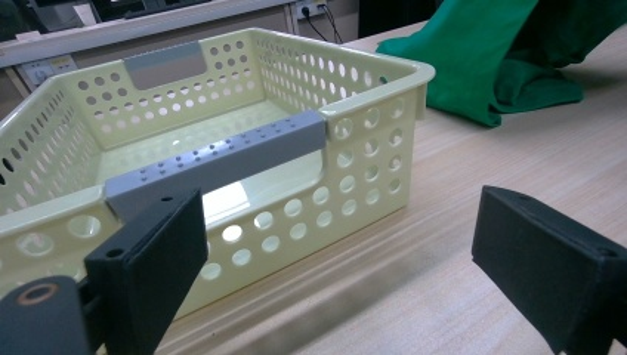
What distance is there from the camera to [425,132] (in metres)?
0.270

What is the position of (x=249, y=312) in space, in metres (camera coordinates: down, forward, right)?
(0.064, 0.151, -0.030)

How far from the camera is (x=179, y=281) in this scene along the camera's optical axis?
80mm

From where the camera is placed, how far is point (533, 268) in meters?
0.071

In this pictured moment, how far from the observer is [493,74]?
0.806 feet

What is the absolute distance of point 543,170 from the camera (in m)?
0.205

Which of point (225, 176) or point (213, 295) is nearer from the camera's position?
point (225, 176)

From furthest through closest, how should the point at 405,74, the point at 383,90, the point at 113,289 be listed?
the point at 405,74
the point at 383,90
the point at 113,289

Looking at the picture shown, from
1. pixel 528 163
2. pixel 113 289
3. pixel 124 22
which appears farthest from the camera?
pixel 124 22

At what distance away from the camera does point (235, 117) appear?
0.365 meters

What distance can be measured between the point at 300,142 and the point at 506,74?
26.0 cm

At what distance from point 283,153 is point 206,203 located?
0.434 ft

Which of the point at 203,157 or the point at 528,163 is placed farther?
the point at 528,163

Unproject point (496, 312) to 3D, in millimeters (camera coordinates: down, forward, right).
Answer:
(57, 133, 77)

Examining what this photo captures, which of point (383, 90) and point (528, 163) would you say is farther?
point (528, 163)

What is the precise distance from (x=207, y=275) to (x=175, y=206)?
81mm

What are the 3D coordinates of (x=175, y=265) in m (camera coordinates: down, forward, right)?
(0.021, 0.077, -0.033)

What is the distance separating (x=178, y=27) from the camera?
4.679 ft

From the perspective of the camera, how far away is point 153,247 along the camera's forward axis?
68 mm

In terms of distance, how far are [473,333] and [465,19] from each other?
0.779 feet

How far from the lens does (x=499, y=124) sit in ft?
0.851

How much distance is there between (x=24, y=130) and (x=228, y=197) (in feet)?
0.435
